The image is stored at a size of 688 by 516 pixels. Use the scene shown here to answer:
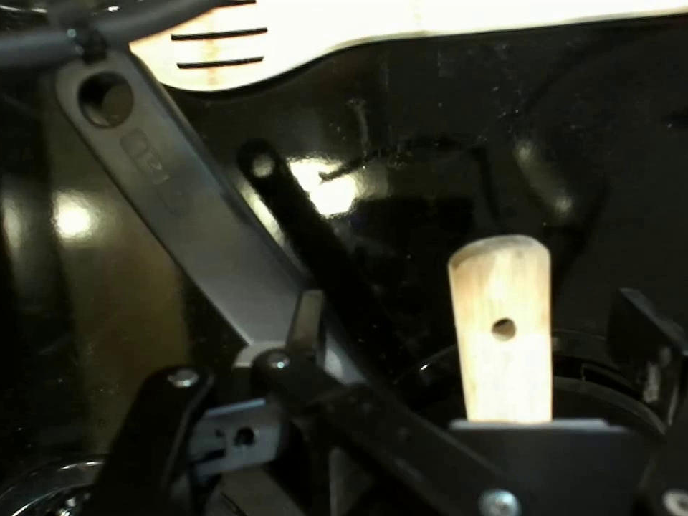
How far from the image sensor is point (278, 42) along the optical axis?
0.262 m

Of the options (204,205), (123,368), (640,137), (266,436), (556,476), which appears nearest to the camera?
(556,476)

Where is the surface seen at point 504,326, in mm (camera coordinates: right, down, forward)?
(48, 20, 154)

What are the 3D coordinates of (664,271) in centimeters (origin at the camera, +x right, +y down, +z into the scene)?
(16.4, 0.7, 26.1)

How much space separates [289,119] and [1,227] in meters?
0.165

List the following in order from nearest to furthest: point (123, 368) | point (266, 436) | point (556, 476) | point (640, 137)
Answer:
1. point (556, 476)
2. point (266, 436)
3. point (640, 137)
4. point (123, 368)

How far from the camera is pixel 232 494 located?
0.951ft

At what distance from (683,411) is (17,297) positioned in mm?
311

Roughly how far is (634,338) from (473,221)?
0.135 m

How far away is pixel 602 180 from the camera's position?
0.856ft

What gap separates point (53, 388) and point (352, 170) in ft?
0.659

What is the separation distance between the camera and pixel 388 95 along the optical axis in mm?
267

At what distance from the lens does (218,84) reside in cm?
26.3

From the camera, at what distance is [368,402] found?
9.3cm

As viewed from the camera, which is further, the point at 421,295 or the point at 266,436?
the point at 421,295

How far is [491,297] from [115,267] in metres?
0.214

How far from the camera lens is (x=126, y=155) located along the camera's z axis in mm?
167

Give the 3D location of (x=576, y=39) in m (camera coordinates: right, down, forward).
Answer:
(0.116, -0.109, 0.256)

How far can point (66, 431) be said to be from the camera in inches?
11.68

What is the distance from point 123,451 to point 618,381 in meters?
0.248

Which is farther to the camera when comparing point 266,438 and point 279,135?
point 279,135

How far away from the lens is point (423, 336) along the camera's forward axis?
10.86 inches
